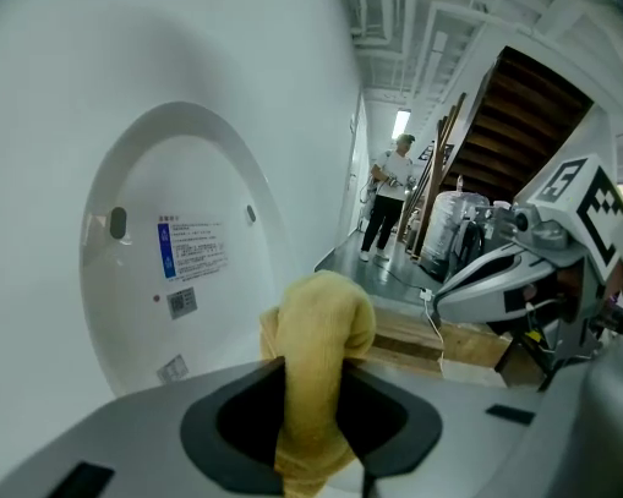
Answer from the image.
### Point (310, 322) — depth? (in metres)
0.095

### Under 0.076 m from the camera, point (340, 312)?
nope

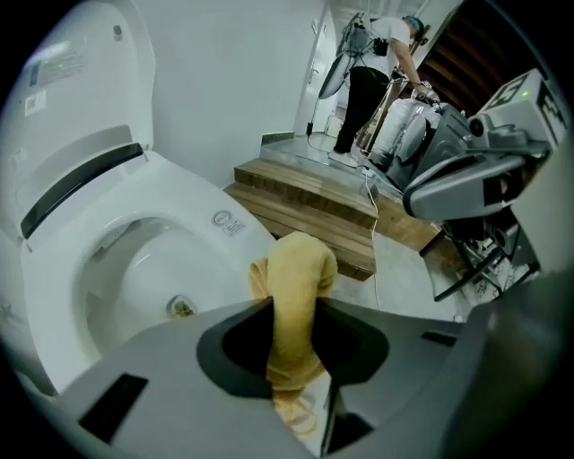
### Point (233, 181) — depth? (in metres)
0.918

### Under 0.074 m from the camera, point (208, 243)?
nope

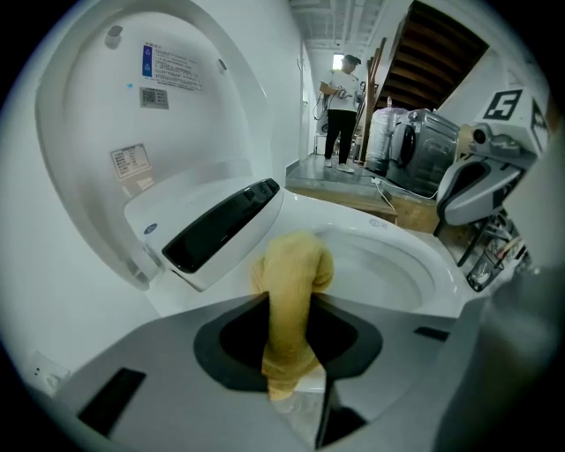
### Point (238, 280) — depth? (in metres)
0.148

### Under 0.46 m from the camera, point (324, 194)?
nope

